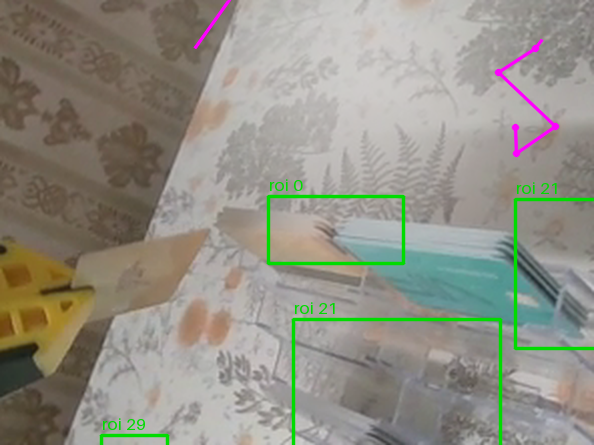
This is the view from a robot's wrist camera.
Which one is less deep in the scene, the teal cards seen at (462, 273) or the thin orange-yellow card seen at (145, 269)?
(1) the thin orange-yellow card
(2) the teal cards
(2) the teal cards
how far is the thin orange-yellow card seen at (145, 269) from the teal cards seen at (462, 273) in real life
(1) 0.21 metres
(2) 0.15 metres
(2) 0.15 metres
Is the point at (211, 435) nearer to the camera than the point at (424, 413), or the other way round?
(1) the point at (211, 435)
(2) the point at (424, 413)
(2) the point at (424, 413)
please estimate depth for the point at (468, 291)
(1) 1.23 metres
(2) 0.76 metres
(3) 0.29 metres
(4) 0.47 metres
(3) 0.29 metres
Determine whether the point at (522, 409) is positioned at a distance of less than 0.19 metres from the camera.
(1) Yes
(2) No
(2) No
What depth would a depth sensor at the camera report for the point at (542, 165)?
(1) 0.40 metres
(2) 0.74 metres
(1) 0.40 metres
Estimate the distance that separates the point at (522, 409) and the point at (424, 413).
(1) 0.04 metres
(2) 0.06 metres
(2) 0.06 metres
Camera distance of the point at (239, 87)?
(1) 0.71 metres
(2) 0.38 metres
(1) 0.71 metres
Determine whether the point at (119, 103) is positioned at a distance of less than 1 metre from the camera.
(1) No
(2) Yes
(2) Yes
